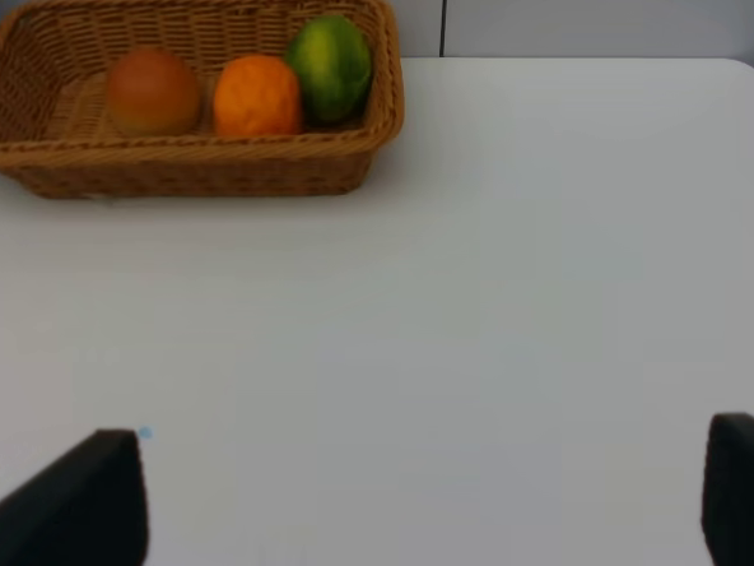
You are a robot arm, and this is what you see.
Distance from the fingertips to the tan basket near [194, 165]: 40.8 cm.
